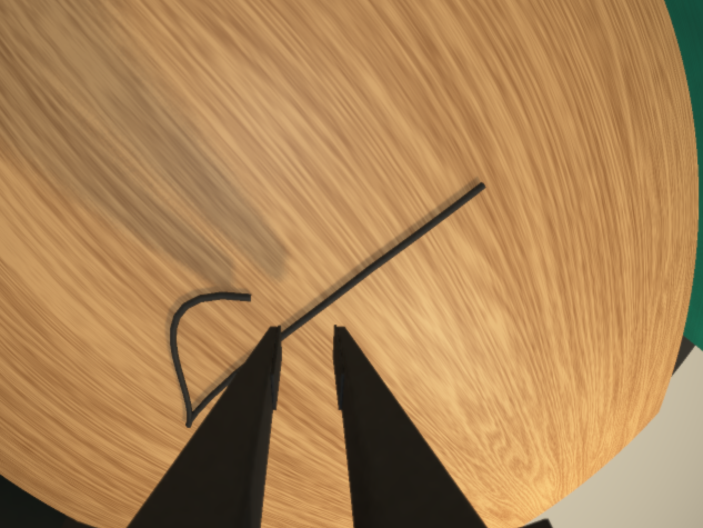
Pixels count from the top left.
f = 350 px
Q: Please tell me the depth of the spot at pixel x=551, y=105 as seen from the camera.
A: 13.8 cm
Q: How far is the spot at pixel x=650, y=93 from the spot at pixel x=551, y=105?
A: 10.9 cm
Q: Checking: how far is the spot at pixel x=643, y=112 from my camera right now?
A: 15.5 cm
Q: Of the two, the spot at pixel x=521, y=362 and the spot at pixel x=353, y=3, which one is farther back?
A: The spot at pixel x=521, y=362
